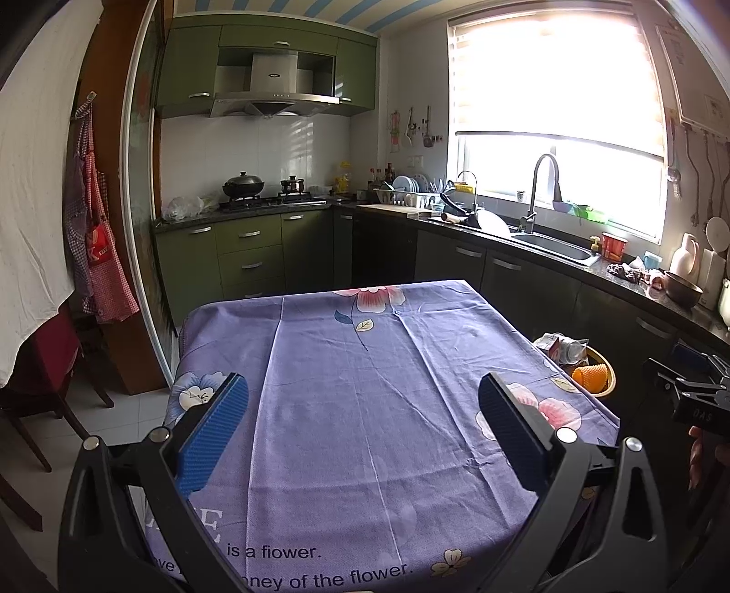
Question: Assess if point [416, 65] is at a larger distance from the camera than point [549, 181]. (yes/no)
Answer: Yes

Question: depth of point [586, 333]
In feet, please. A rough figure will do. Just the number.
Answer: 2

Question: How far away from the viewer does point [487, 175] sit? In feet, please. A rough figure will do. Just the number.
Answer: 5

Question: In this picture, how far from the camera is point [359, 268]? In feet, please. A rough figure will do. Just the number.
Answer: 6

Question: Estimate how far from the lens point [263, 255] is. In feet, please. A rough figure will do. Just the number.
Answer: 6

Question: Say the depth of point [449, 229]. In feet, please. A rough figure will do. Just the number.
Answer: 4

